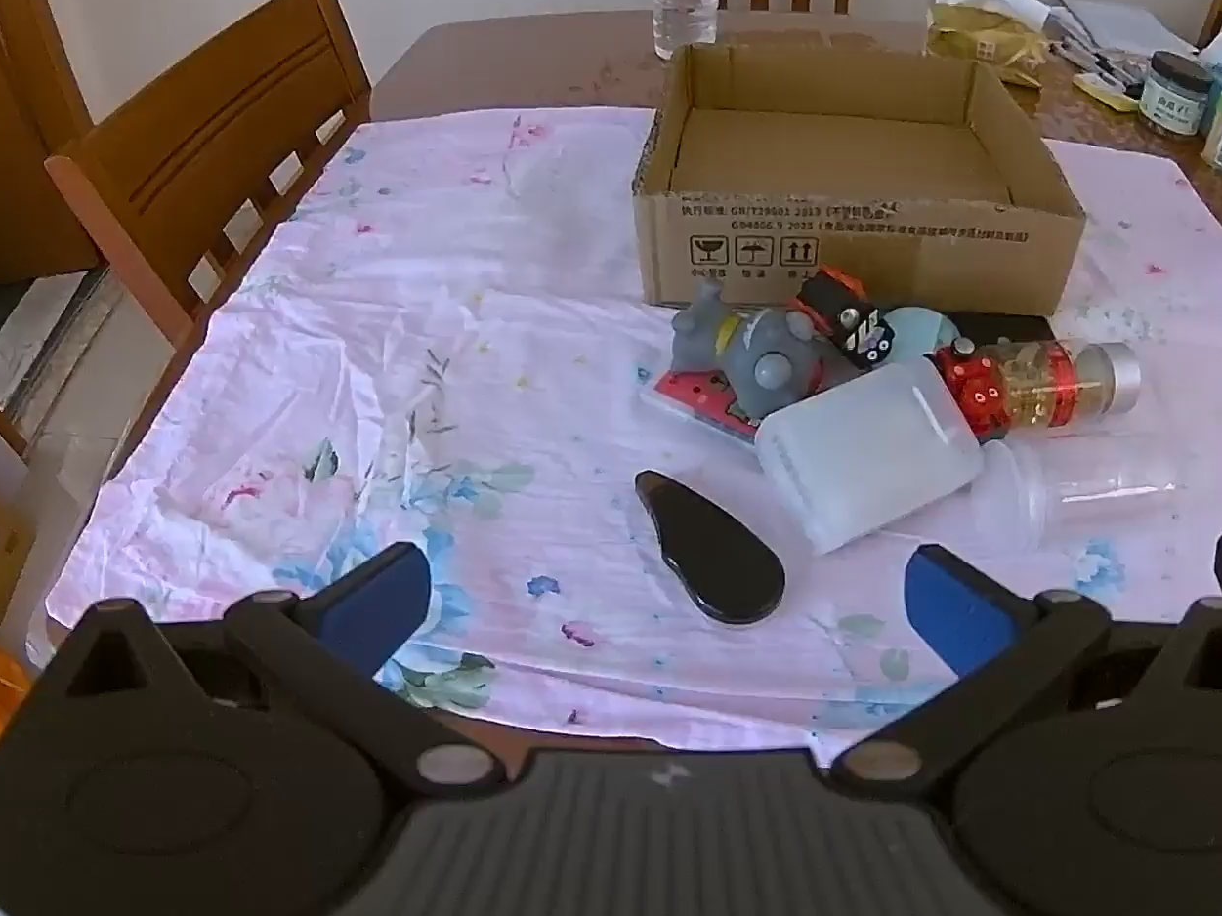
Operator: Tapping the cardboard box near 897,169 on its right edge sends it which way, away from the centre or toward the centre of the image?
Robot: toward the centre
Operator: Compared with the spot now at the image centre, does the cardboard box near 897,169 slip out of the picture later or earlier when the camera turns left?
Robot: earlier
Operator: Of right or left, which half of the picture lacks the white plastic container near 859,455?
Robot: left
